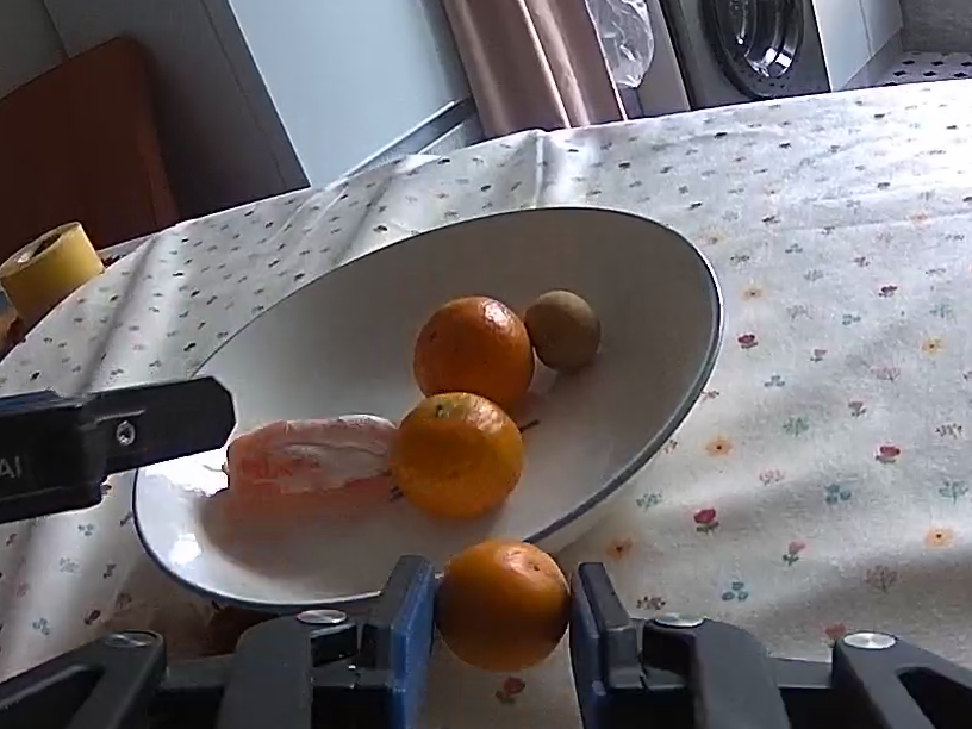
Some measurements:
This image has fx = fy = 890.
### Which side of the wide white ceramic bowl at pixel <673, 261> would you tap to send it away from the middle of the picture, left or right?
Left

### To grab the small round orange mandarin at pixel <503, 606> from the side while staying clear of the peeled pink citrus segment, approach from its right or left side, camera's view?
Right

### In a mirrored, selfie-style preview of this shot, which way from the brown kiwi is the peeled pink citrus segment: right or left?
Right

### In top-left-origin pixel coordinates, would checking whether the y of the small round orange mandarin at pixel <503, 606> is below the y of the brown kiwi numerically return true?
No

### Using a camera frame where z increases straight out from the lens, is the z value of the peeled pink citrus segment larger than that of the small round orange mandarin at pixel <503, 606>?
Yes

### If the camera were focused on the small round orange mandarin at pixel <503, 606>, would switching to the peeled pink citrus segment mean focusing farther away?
Yes

